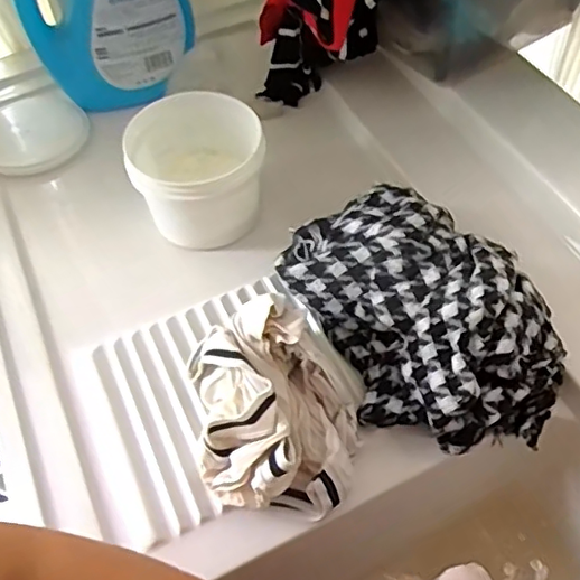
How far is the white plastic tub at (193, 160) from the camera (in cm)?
63.6
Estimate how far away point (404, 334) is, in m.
0.487
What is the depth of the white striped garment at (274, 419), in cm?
48.2
